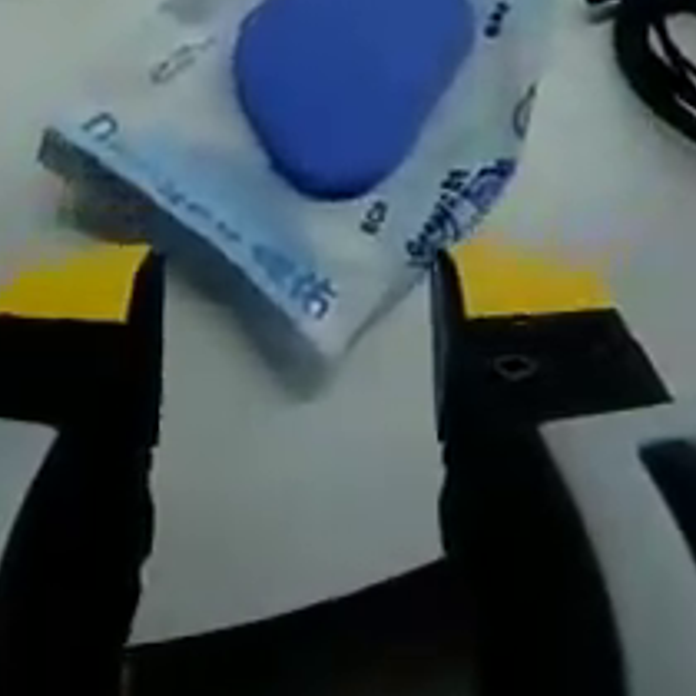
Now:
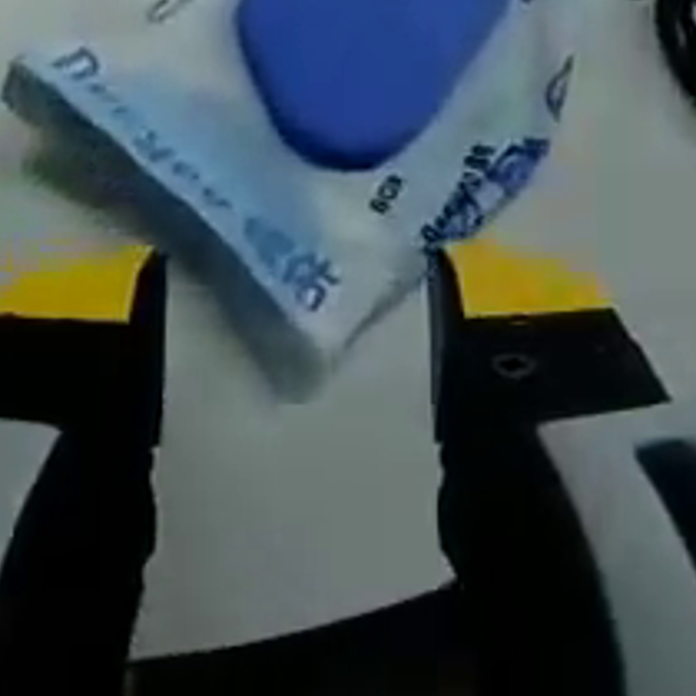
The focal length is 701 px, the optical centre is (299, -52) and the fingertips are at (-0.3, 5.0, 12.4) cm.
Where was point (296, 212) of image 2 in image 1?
[296, 239]
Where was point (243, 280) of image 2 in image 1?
[255, 298]
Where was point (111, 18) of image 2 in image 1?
[118, 82]
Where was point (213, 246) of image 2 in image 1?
[228, 272]
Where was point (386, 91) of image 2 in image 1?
[367, 128]
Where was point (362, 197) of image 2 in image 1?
[354, 221]
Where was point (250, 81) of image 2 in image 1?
[249, 129]
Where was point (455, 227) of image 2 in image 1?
[436, 241]
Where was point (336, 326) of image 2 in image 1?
[337, 332]
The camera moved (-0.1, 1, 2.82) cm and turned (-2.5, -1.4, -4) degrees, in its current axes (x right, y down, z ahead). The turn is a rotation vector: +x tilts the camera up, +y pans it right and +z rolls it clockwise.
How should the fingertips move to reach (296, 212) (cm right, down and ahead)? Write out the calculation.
In image 1: (296, 239)
Lens distortion: too large to triangulate
Depth by eye: about 16.7 cm
Right of the camera: about -0.1 cm
Down from the camera: about 6.6 cm
Offset = (right, down, depth) - fingertips = (-0.1, 6.6, 16.7) - (-0.3, 5.0, 12.4) = (0.2, 1.6, 4.3) cm
Would closing now pinch that exact spot? no
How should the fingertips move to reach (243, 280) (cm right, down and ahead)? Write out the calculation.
In image 1: (255, 298)
Lens distortion: too large to triangulate
Depth by eye: about 14.6 cm
Right of the camera: about -1.3 cm
Down from the camera: about 7.5 cm
Offset = (right, down, depth) - fingertips = (-1.3, 7.5, 14.6) - (-0.3, 5.0, 12.4) = (-1.0, 2.5, 2.2) cm
Would closing now pinch that exact spot? no
